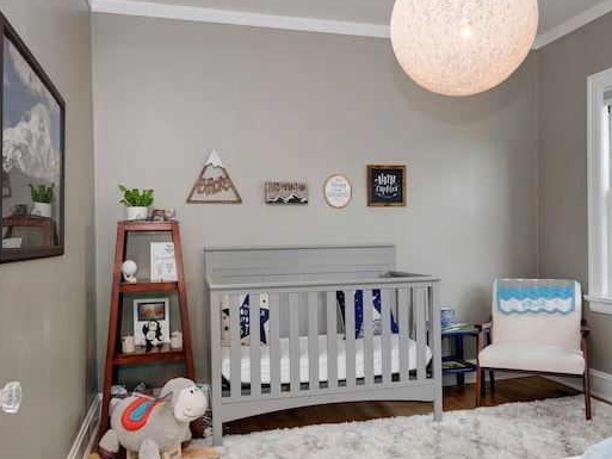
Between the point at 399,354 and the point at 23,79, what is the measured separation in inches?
90.1

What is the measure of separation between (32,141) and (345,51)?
2514 mm

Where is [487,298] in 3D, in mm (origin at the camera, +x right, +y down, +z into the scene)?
(1385, 528, 3993)

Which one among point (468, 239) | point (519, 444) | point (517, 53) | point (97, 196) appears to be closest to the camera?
point (517, 53)

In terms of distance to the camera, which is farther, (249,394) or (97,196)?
(97,196)

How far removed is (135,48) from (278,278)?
1.76 meters

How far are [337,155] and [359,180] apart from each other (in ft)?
0.79

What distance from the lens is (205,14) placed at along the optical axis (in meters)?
3.49

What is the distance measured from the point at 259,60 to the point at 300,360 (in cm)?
202

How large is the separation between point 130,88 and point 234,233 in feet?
3.72

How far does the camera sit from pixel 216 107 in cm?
352

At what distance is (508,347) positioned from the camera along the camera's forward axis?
10.6ft

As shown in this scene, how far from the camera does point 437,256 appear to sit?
3905 mm

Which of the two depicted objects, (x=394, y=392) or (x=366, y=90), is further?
(x=366, y=90)

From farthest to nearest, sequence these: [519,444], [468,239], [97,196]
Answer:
[468,239], [97,196], [519,444]

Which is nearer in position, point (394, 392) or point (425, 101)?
point (394, 392)

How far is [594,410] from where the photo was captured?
10.4ft

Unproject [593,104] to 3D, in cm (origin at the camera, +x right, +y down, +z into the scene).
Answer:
(193, -84, 350)

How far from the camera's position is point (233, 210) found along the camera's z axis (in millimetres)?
3539

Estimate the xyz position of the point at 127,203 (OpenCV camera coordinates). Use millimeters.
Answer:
(-1035, -152, 3072)

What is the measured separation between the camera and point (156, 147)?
3.43 metres

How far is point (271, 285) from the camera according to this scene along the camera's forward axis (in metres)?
2.79

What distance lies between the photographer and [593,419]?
9.92 feet
